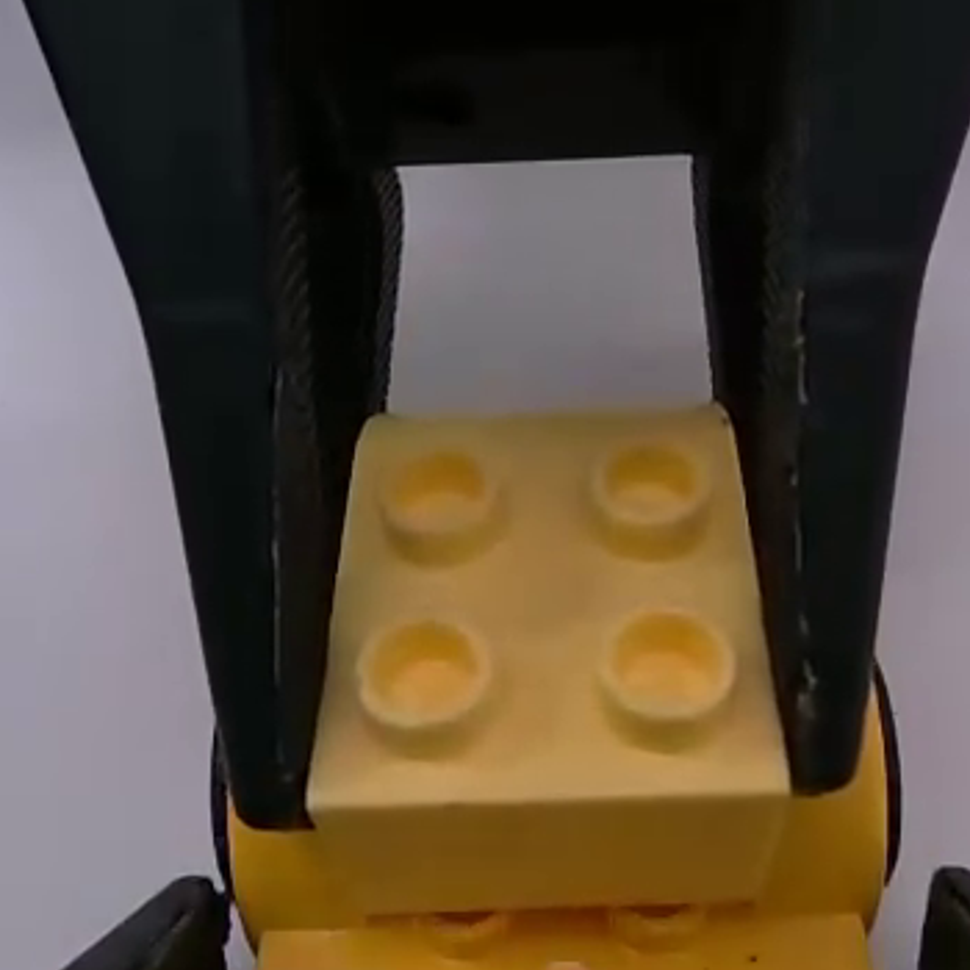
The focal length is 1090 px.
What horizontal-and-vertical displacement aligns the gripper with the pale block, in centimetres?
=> left: 0.3cm; up: 3.2cm
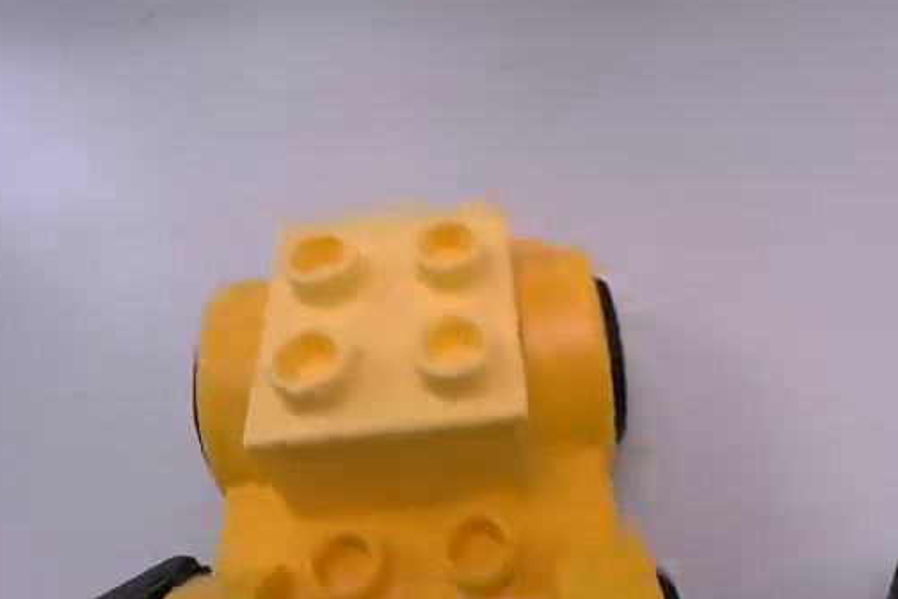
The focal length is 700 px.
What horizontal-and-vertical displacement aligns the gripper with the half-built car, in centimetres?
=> left: 1.7cm; up: 1.5cm
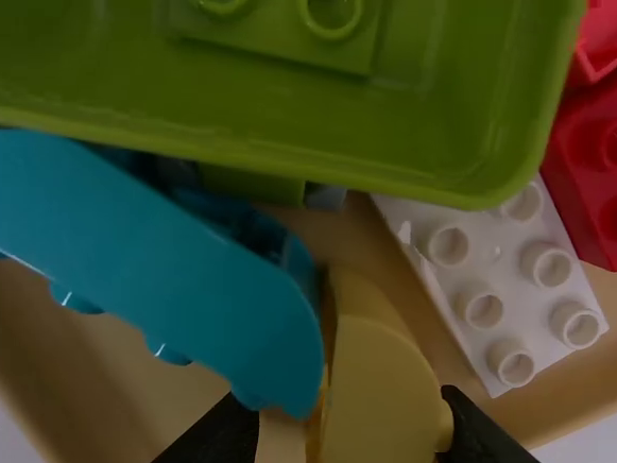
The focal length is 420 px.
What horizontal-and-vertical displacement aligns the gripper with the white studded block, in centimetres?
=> right: 3.3cm; up: 3.0cm
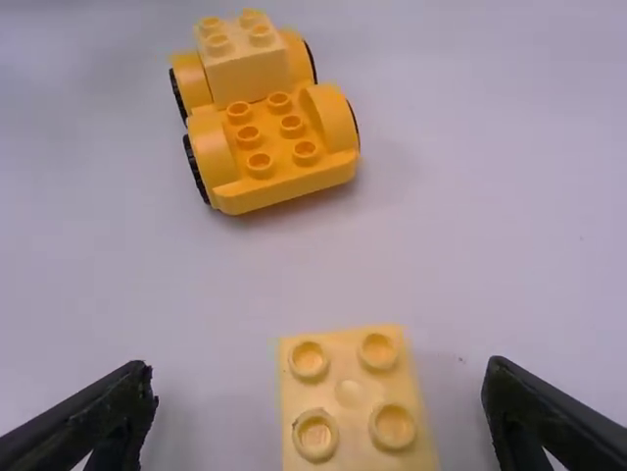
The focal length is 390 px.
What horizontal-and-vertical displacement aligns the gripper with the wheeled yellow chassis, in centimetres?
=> left: 1.6cm; up: 4.5cm
